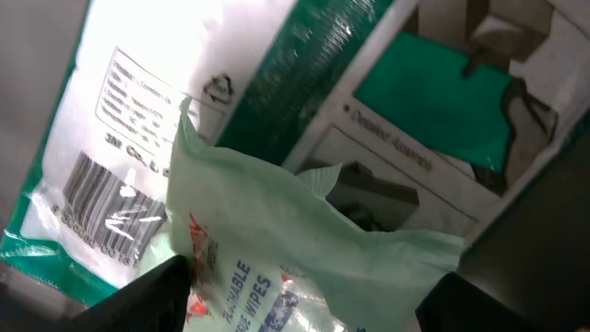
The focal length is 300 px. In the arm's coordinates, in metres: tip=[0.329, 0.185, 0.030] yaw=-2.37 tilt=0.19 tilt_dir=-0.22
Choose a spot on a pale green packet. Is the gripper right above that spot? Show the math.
Pale green packet: at (281, 254)
Going straight down, the gripper lands at: (294, 272)
Error right in the picture ≈ -0.001 m
Error up in the picture ≈ 0.016 m
Picture right, in the arm's axes = (cos(yaw), sin(yaw)) = (cos(-2.37), sin(-2.37)) = (-0.717, -0.697)
Picture up, in the arm's axes = (-sin(yaw), cos(yaw)) = (0.697, -0.717)
Move = error right × picture right + error up × picture up = -0.001 × (-0.717, -0.697) + 0.016 × (0.697, -0.717) = (0.012, -0.011) m
New position = tip + move = (0.329, 0.185) + (0.012, -0.011) = (0.341, 0.174) m
Length of the move = √(0.012² + (-0.011)²) = 0.016 m
Lined up (within 0.02 m)? 0.016 < 0.02, so yes
